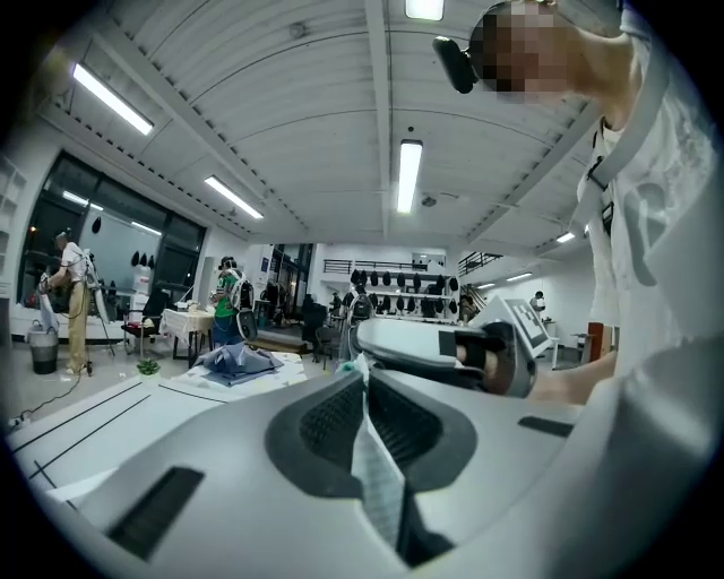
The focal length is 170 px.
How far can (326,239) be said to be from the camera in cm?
401.6

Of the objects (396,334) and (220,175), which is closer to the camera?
(396,334)

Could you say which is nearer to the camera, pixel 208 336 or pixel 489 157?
pixel 489 157

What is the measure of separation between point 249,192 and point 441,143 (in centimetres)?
302.5

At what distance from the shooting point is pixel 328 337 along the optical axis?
310.0 centimetres

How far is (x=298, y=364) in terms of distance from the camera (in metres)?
1.089

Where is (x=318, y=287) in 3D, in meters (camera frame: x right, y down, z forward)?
(-1.675, -0.006, 6.253)

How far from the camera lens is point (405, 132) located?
53.64 inches

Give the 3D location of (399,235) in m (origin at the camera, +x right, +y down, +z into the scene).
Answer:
(0.846, -1.205, 3.775)

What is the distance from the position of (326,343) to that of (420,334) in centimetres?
321.0

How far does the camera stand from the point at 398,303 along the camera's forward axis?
3.054 m

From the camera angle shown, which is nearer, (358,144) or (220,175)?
(358,144)

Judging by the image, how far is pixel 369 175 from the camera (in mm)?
2078

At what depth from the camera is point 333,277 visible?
628.3 centimetres

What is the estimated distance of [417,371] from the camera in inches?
4.21

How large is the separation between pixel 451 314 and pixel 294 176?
348.9cm

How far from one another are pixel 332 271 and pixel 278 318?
2.518m
